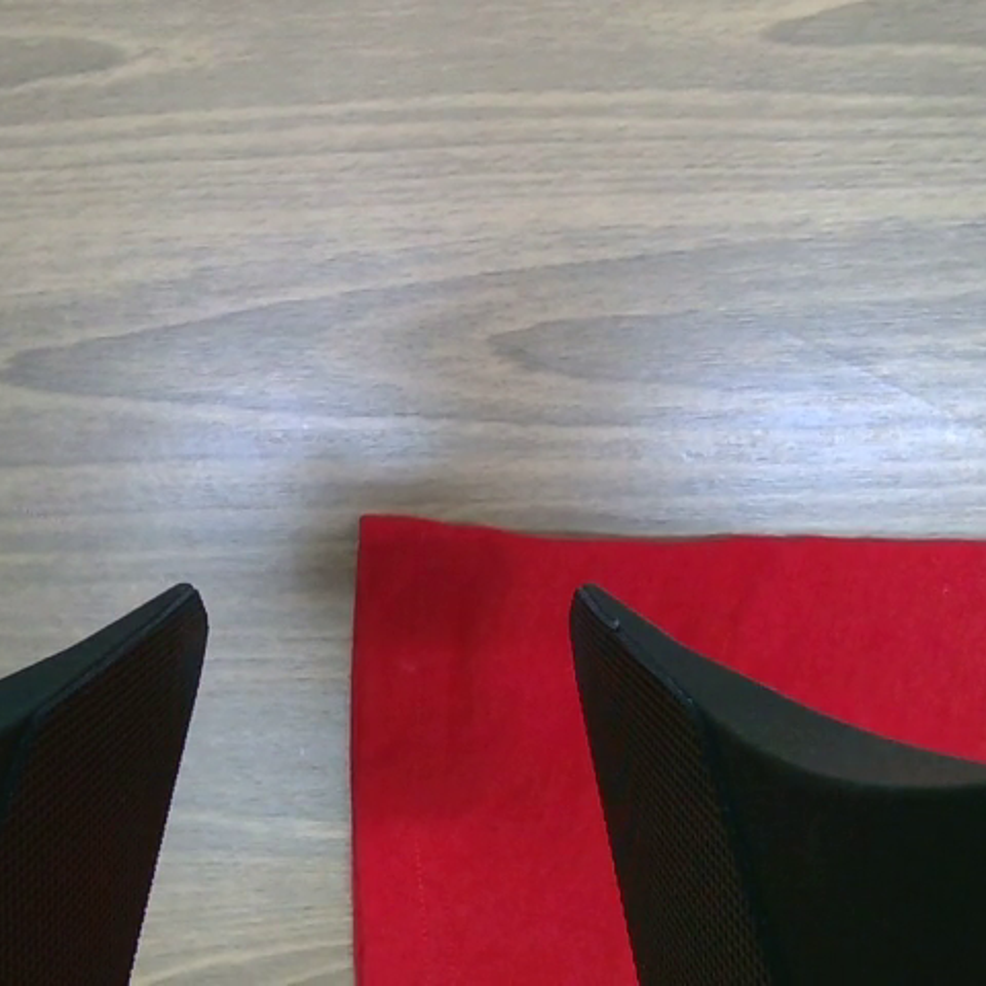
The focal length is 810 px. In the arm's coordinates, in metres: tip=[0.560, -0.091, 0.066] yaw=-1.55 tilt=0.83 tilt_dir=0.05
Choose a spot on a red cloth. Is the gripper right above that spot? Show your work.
Red cloth: at (925, 641)
Where the gripper would land: (398, 559)
Offset right in the image ≈ 0.126 m
Offset up in the image ≈ -0.021 m
Image right, in the arm's axes = (cos(yaw), sin(yaw)) = (cos(-1.55), sin(-1.55)) = (0.021, -1.000)
Image up, in the arm's axes = (-sin(yaw), cos(yaw)) = (1.000, 0.021)
Move = offset right * image right + offset up * image up = 0.126 * (0.021, -1.000) + (-0.021) * (1.000, 0.021) = (-0.018, -0.126) m
Goal = tip + move = (0.560, -0.091) + (-0.018, -0.126) = (0.542, -0.217) m
Distance to move = sqrt((-0.018)^2 + (-0.126)^2) = 0.127 m
Lined up (within 0.02 m)? 0.127 >= 0.02, so no
